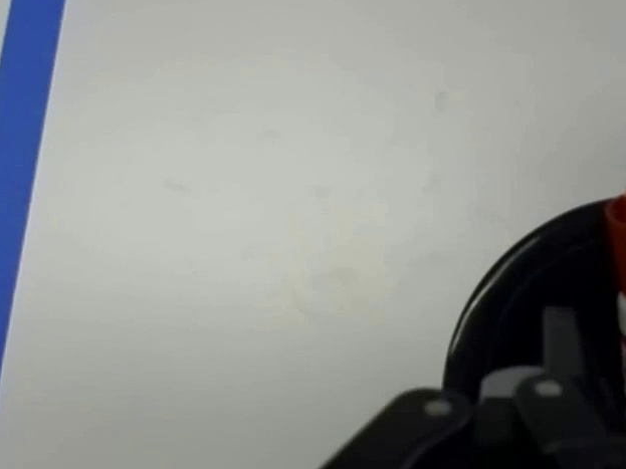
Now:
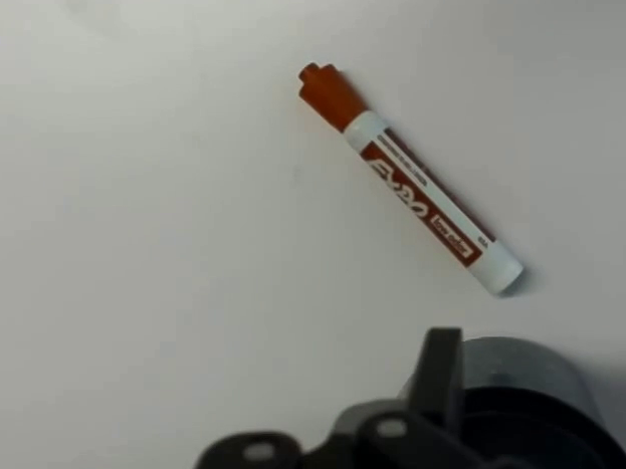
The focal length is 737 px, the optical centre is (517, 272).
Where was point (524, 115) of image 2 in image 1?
out of view
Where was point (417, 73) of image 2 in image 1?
[585, 14]
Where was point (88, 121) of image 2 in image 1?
[254, 34]
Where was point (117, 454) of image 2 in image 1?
[178, 386]
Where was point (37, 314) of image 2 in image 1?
[144, 216]
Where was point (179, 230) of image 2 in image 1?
[314, 143]
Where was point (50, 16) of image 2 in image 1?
out of view
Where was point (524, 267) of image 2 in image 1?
out of view
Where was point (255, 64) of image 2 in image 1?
out of view
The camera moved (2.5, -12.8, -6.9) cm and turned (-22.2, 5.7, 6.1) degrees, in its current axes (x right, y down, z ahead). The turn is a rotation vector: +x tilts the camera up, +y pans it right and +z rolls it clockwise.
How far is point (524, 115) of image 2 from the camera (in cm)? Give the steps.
Same point in image 1: out of view, so can't triangulate
Depth by eye ≈ 31.2 cm
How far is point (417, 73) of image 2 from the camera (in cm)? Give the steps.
Same point in image 1: (585, 14)
Lens distortion: small
Without the rotation = (585, 14) rotated by (22.2, -5.7, -6.1) degrees = (466, -382)
Shift in y = -382 - 73 = -455 px
Pixels from centre = -382 - 272 = -654 px
Depth = (focal length · move down - pixels from centre · move ahead) / shift = (737 · (-12.8) - (-654) · (-6.9)) / (-455) = (-9433.6 - 4512.6) / (-455) = -13946.2 / (-455) = 30.7 cm
